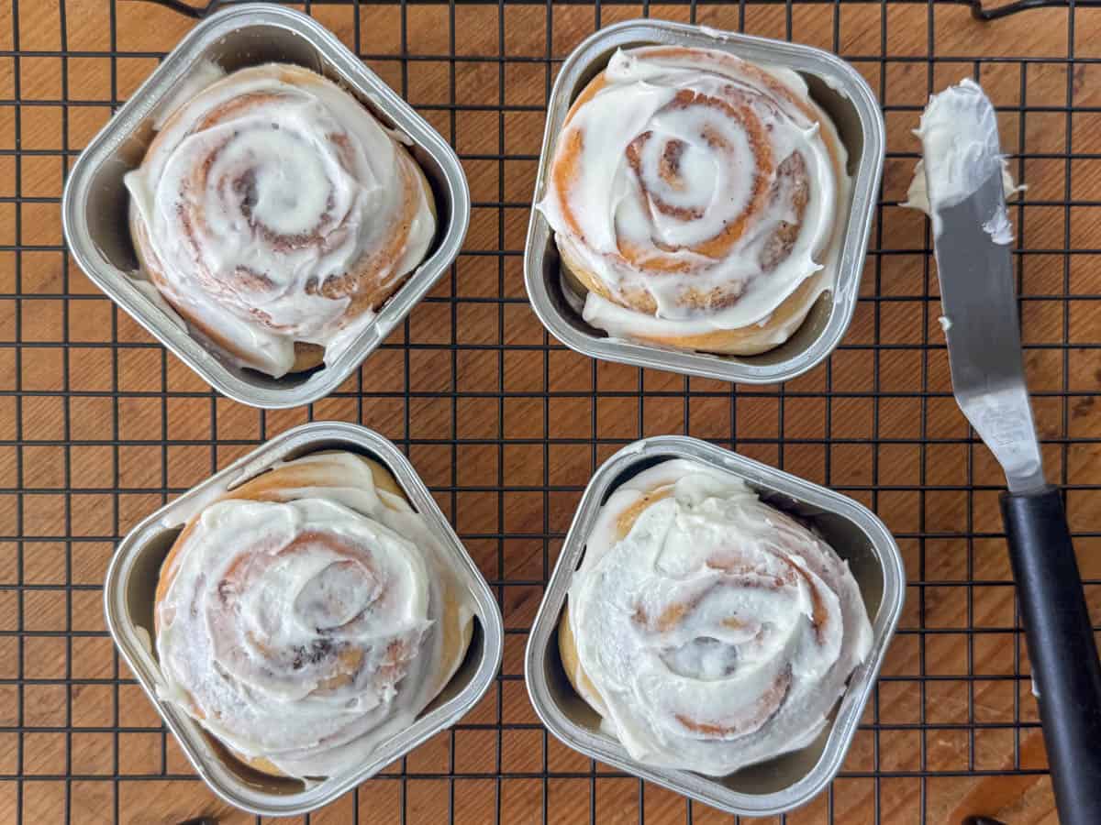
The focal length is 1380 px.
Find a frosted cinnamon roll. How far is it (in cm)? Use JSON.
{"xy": [308, 617], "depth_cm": 38.2}
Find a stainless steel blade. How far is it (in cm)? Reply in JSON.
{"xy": [982, 302], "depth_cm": 41.1}
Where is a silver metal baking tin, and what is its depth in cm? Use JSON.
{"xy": [788, 499], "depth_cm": 40.8}
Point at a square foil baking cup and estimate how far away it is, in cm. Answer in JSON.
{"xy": [186, 731], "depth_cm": 39.9}
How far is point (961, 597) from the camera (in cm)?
46.3
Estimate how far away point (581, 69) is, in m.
0.403
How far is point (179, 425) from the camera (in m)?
0.462
